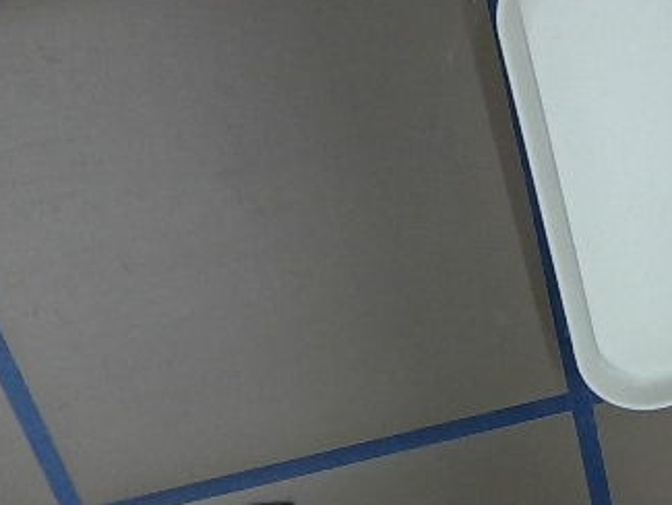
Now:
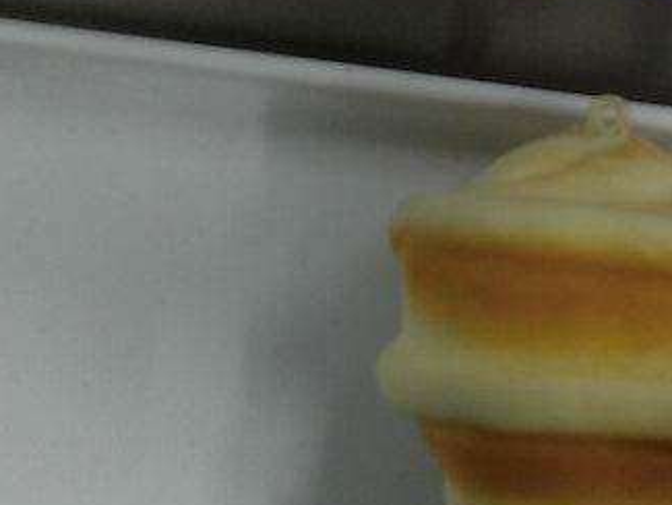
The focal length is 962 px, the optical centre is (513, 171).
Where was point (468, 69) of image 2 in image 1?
out of view
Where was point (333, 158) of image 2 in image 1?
out of view
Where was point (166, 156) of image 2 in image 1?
out of view
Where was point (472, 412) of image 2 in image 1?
out of view
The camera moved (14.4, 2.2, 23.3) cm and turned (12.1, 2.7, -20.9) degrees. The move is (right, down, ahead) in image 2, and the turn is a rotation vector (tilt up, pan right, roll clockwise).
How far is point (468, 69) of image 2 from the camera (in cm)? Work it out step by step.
In image 1: out of view, so can't triangulate
Estimated depth ≈ 15.5 cm
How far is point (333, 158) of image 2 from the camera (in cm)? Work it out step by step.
In image 1: out of view, so can't triangulate
Estimated depth ≈ 15.5 cm
